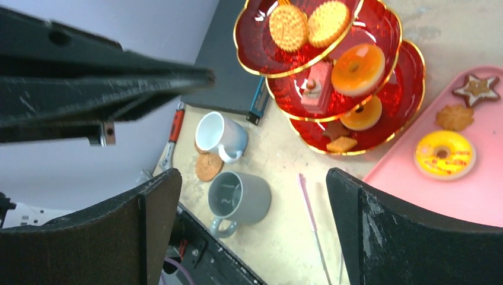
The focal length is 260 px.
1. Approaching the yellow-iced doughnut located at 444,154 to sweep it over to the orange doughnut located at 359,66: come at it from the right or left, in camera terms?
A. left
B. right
B
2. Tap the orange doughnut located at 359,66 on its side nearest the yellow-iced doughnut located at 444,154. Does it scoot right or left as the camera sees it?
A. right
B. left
B
